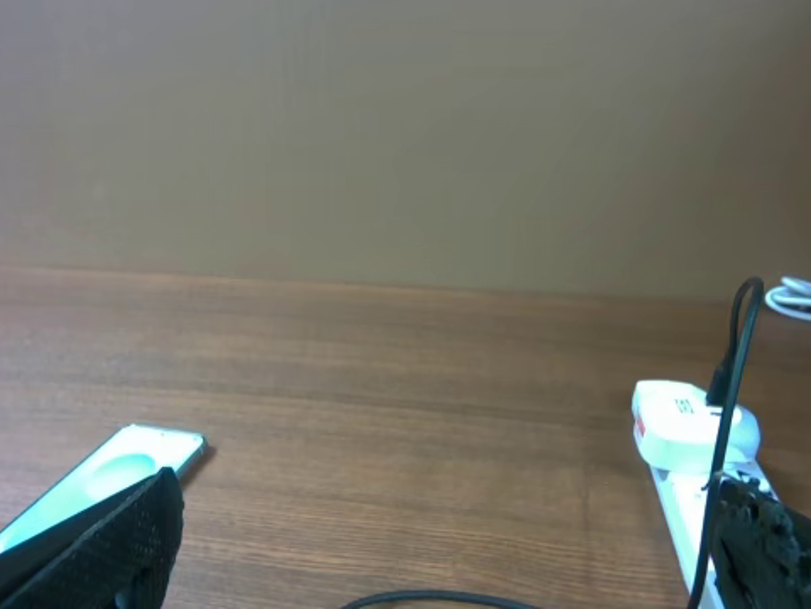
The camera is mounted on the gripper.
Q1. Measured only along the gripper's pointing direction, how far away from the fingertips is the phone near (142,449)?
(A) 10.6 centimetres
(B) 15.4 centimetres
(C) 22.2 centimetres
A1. C

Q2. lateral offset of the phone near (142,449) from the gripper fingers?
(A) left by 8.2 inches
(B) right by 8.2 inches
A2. A

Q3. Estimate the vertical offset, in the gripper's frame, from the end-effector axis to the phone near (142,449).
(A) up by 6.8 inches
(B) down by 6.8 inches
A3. B

